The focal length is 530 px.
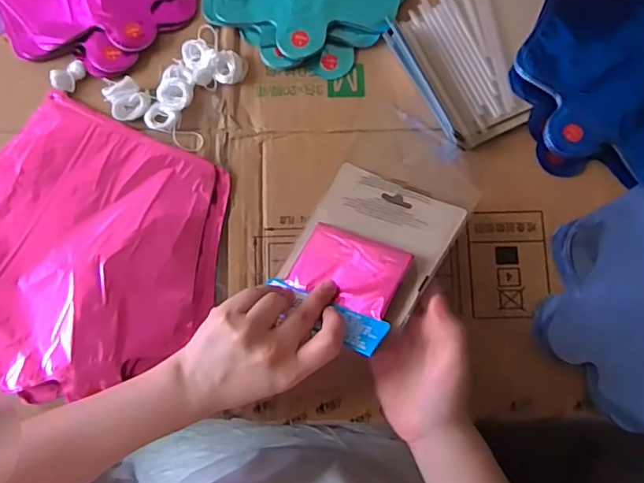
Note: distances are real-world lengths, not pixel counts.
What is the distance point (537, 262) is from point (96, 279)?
373 mm

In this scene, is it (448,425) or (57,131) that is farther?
(57,131)

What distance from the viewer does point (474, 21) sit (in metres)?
0.50

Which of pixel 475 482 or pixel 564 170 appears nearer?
pixel 475 482

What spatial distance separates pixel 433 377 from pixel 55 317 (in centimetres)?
30.4

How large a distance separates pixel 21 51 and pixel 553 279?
52.0 cm

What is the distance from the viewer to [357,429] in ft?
1.84

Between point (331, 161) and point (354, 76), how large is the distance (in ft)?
0.28

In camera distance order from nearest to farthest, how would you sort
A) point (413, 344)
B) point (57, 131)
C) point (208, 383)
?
point (208, 383), point (413, 344), point (57, 131)

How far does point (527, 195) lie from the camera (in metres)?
0.47

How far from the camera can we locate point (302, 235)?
0.45 meters

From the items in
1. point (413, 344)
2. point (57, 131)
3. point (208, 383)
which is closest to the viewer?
point (208, 383)

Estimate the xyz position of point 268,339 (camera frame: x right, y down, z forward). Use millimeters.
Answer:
(-37, 67, 362)

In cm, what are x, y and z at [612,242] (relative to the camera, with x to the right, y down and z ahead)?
(24.1, 0.1, 45.1)

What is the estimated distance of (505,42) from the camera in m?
0.49

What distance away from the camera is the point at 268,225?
461 mm

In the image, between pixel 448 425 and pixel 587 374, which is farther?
pixel 587 374

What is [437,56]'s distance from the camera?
19.31 inches

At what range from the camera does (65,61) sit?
490 millimetres

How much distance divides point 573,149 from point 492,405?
225 mm

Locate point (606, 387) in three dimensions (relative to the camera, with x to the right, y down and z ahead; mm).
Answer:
(231, 119, 438)

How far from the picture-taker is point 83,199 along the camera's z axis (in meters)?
0.45

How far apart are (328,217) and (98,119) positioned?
22.4 centimetres
